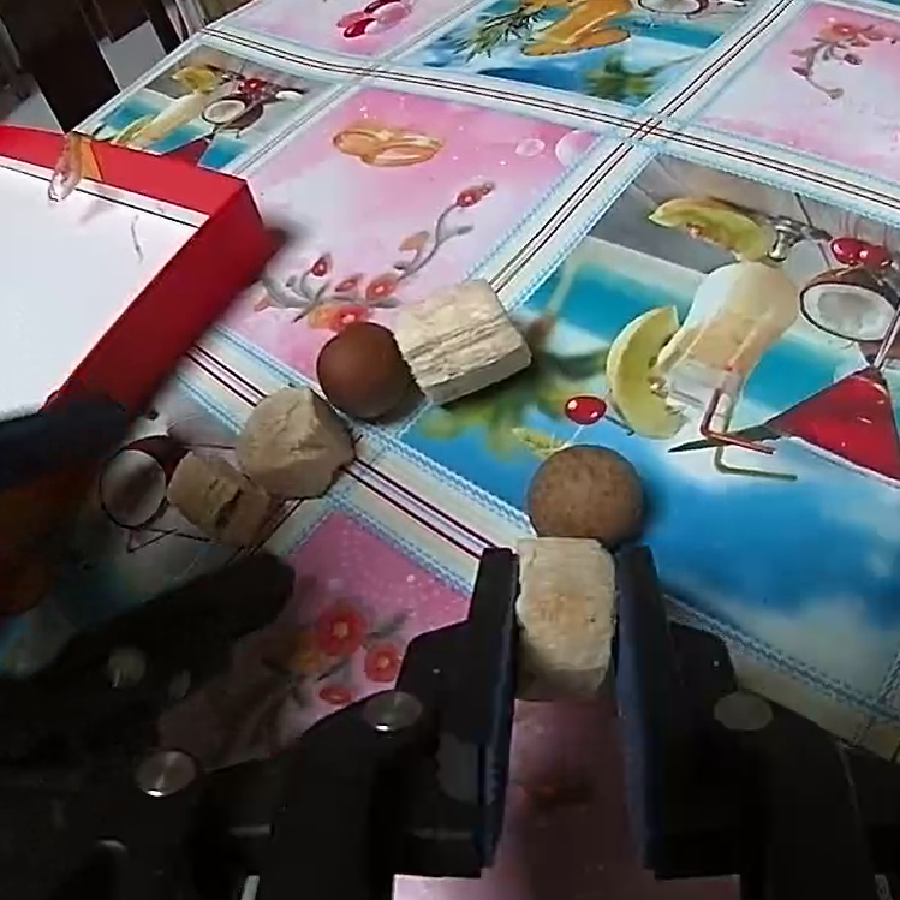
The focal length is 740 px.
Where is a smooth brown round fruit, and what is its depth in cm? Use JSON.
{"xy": [583, 492], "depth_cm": 14.0}
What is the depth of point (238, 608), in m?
0.134
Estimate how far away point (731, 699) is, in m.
0.078
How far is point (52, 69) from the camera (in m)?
0.887
